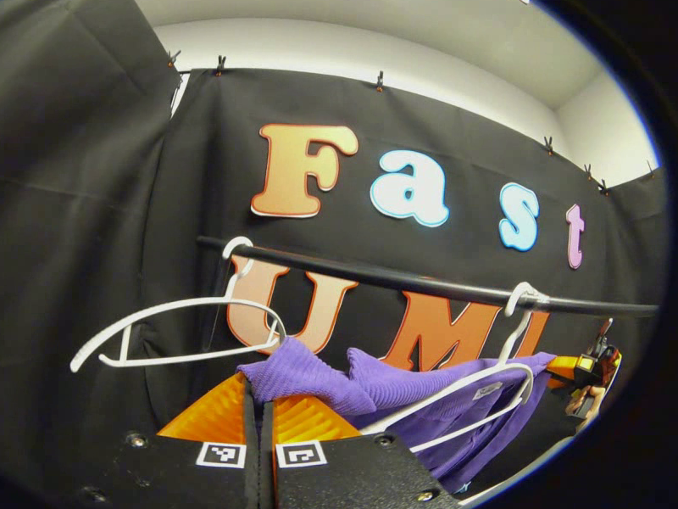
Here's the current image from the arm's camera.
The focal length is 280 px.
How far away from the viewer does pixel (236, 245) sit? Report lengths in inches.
12.4

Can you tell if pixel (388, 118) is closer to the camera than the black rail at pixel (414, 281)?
no

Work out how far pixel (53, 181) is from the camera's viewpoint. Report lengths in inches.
10.8

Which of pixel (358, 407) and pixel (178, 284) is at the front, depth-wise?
pixel (358, 407)

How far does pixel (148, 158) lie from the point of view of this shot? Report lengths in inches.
23.1

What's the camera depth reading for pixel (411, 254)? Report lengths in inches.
26.4

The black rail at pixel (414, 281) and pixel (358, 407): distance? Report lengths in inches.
6.0

